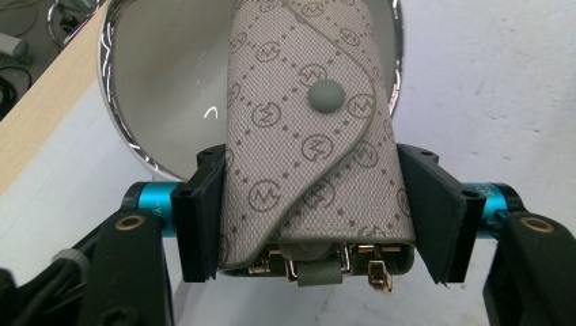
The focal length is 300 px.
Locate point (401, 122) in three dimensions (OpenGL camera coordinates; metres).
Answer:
(0.079, 0.027, -0.202)

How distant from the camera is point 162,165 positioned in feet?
0.354

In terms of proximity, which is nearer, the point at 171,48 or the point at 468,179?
the point at 171,48

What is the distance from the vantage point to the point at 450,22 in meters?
0.223

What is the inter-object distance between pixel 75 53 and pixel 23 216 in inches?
5.36

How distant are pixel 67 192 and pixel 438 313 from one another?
0.811 feet

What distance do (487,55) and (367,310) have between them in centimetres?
19.5

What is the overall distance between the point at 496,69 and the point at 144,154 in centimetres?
23.2

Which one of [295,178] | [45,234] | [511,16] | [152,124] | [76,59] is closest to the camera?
[295,178]

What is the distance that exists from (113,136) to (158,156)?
0.125 metres

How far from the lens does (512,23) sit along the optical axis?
8.52 inches

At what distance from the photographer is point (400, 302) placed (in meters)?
0.164

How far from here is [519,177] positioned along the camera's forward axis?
0.181m

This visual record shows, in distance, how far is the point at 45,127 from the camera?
8.78 inches

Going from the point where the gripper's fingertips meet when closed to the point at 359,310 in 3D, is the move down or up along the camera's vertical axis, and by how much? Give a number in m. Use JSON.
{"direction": "down", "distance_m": 0.077}

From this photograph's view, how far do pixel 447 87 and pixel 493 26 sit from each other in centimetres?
6.5

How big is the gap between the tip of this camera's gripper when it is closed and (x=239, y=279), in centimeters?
9.8

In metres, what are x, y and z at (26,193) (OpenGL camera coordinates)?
(-0.184, -0.022, -0.206)

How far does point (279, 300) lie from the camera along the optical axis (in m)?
0.169

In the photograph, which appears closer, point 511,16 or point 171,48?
point 171,48

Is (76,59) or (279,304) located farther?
(76,59)

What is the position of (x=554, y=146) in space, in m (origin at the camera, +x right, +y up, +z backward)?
(0.170, 0.010, -0.185)

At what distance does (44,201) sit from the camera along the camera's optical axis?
0.203 meters

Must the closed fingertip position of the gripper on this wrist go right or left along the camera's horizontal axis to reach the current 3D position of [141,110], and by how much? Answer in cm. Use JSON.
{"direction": "left", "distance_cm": 7.1}

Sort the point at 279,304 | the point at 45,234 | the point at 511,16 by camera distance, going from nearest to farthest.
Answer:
the point at 279,304, the point at 45,234, the point at 511,16

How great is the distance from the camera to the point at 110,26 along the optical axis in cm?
11.7

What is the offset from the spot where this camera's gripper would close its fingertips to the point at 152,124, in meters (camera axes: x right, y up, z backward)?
(-0.067, 0.023, -0.012)
